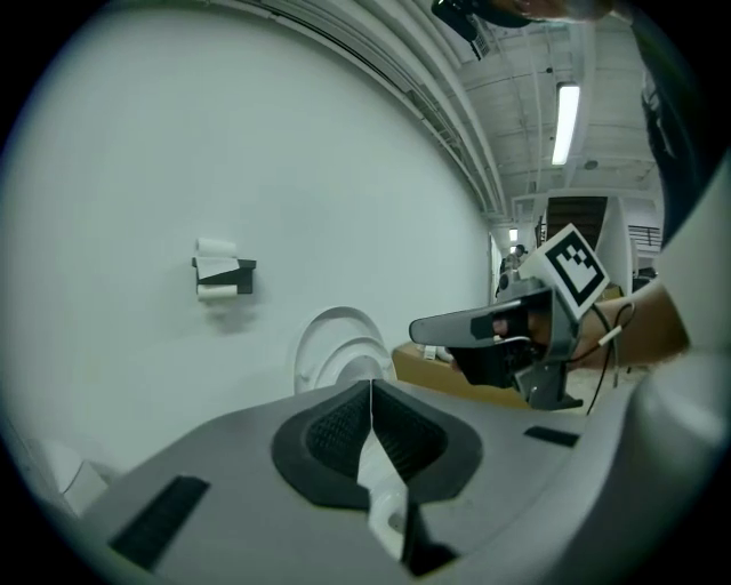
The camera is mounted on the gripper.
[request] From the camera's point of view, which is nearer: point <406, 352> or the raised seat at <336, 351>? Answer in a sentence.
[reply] For point <406, 352> versus the raised seat at <336, 351>, closer to the camera is the raised seat at <336, 351>.
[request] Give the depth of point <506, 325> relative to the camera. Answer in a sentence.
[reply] The camera sees point <506, 325> at a depth of 4.7 inches.
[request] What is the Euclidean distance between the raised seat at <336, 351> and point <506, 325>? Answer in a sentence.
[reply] Point <506, 325> lies at a distance from the raised seat at <336, 351> of about 14.8 inches.
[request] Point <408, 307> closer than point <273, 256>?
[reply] no
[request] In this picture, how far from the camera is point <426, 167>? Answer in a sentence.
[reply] In camera coordinates, point <426, 167> has a depth of 50.5 inches.
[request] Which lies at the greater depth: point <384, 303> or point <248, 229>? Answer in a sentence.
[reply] Of the two, point <384, 303> and point <248, 229>, the farther is point <384, 303>.
